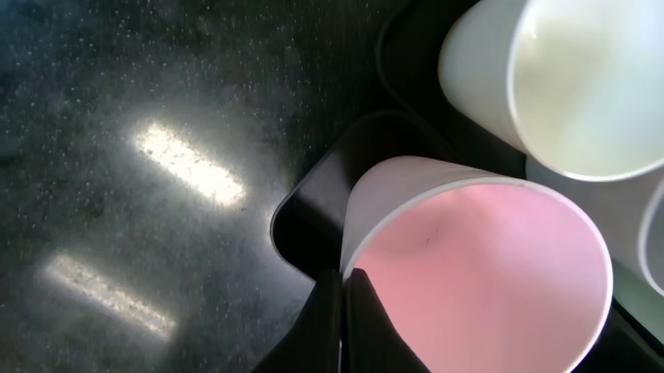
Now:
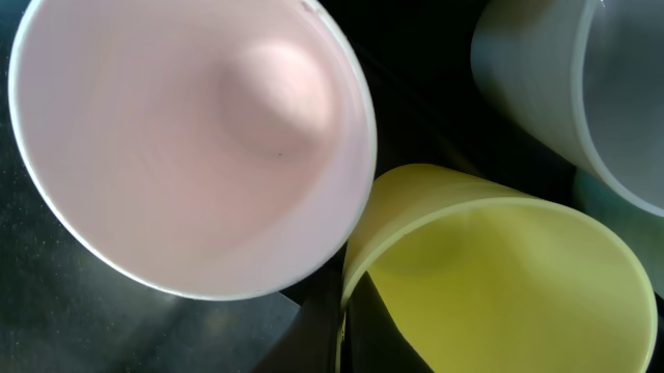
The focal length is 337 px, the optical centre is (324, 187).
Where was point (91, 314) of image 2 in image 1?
[190, 356]
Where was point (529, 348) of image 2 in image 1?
out of view
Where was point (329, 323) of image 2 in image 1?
on the gripper
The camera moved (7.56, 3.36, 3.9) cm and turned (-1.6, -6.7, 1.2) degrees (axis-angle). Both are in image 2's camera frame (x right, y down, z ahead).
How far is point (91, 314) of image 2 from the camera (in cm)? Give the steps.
Match in image 1: (190, 356)
Lens distortion: small
With the camera's turn undone = (190, 356) rotated by (1.6, 6.7, -1.2) degrees = (238, 341)
Disparity in x = 238 − 91 = 147 px
Pixels from centre = 238 − 324 = -86 px
Depth = (focal length × move right − pixels from centre × move ahead) / disparity = (337 × 7.56 − (-86) × 3.9) / 147 = (2547.72 − (-335.4)) / 147 = 2883.12 / 147 = 19.6 cm
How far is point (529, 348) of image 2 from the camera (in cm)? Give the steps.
Match in image 1: out of view, so can't triangulate
Estimated depth ≈ 11.6 cm
